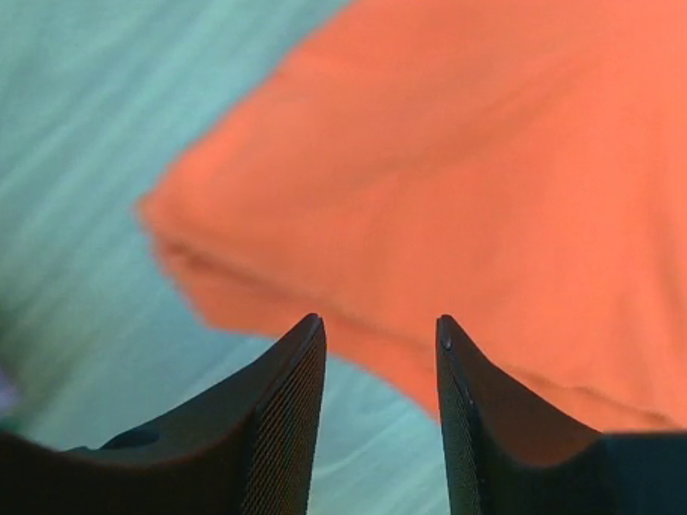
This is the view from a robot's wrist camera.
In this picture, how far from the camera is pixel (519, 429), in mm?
Around 76 millimeters.

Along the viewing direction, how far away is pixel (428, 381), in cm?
It's 23.3 centimeters away.

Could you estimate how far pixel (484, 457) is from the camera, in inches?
It's about 2.7 inches away.

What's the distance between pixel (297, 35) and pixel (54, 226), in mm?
About 112 millimeters.

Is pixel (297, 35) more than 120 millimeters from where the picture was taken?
yep

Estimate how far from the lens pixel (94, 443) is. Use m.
About 0.245 meters from the camera.

